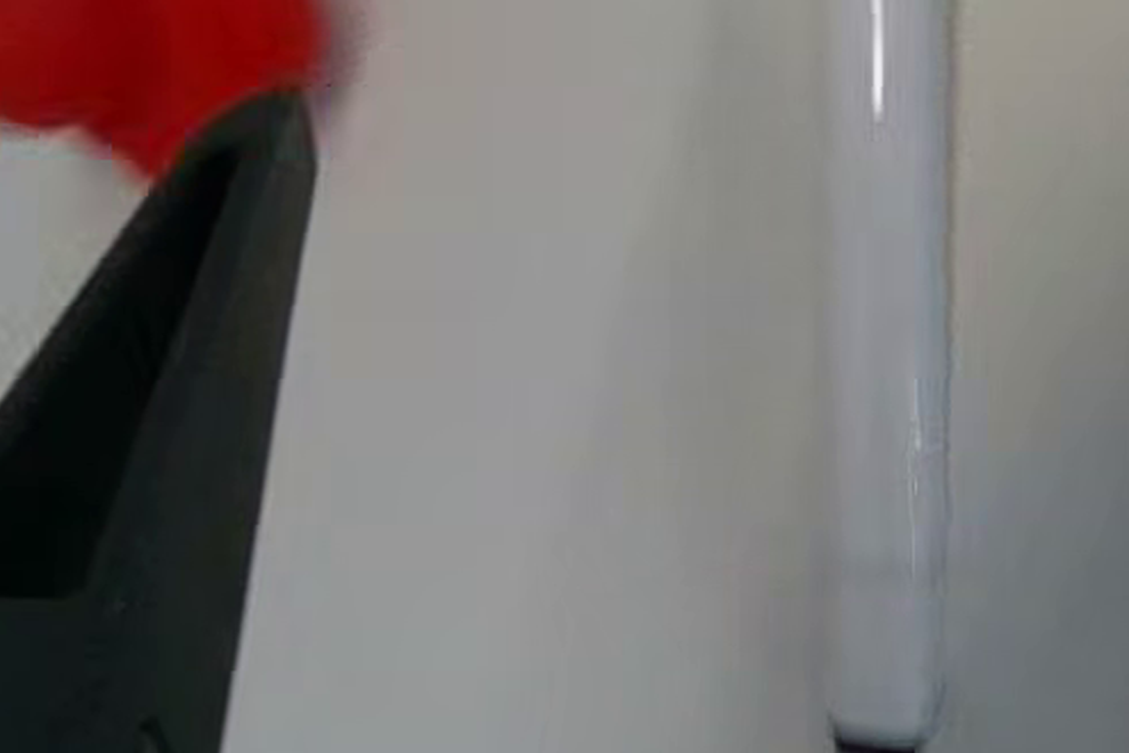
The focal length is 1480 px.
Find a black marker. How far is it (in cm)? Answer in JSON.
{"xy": [886, 156], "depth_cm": 20.4}
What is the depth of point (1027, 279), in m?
0.20
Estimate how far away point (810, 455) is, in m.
0.21
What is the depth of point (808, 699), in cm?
22.1
